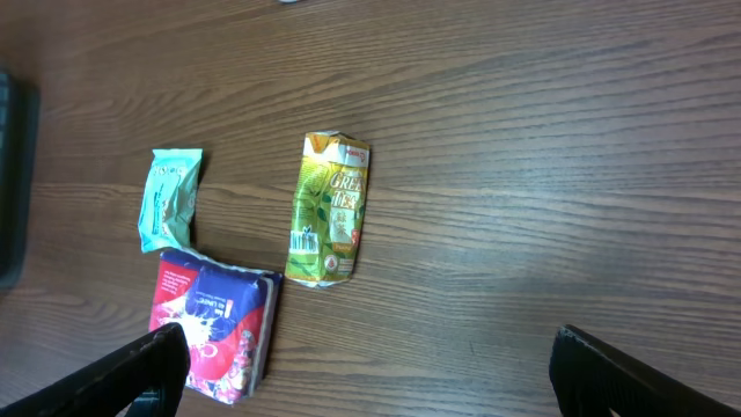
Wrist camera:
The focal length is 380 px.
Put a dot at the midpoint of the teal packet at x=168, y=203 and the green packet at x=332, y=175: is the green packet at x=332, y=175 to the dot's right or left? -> Right
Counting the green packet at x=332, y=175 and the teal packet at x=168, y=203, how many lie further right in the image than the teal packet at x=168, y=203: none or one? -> One
